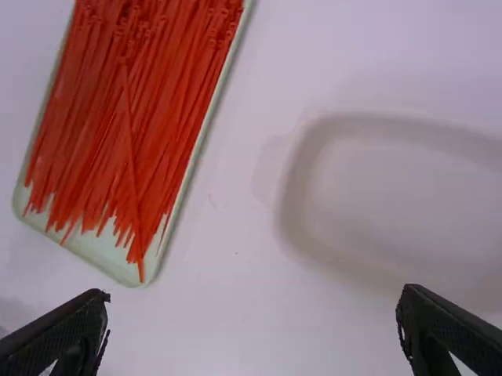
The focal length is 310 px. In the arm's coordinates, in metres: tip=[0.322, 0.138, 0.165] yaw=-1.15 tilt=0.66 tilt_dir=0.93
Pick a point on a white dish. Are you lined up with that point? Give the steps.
White dish: at (384, 196)
Where the gripper would land if lowered straight down: (333, 253)
Error right in the picture ≈ 0.046 m
Error up in the picture ≈ 0.051 m
Picture right, in the arm's axes = (cos(yaw), sin(yaw)) = (cos(-1.15), sin(-1.15)) = (0.408, -0.913)
Picture up, in the arm's axes = (-sin(yaw), cos(yaw)) = (0.913, 0.408)
Move = error right × picture right + error up × picture up = 0.046 × (0.408, -0.913) + 0.051 × (0.913, 0.408) = (0.065, -0.021) m
Goal = tip + move = (0.322, 0.138) + (0.065, -0.021) = (0.387, 0.117) m
Length of the move = √(0.065² + (-0.021)²) = 0.068 m
Lined up (within 0.02 m)? 0.068 ≥ 0.02, so no
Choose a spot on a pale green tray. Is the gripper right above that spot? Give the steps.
Pale green tray: at (102, 254)
Where the gripper would land if lowered straight down: (333, 253)
Error right in the picture ≈ -0.276 m
Error up in the picture ≈ -0.009 m
Picture right, in the arm's axes = (cos(yaw), sin(yaw)) = (cos(-1.15), sin(-1.15)) = (0.408, -0.913)
Picture up, in the arm's axes = (-sin(yaw), cos(yaw)) = (0.913, 0.408)
Move = error right × picture right + error up × picture up = -0.276 × (0.408, -0.913) + (-0.009) × (0.913, 0.408) = (-0.121, 0.248) m
Goal = tip + move = (0.322, 0.138) + (-0.121, 0.248) = (0.201, 0.386) m
Length of the move = √((-0.121)² + 0.248²) = 0.276 m
Lined up (within 0.02 m)? 0.276 ≥ 0.02, so no
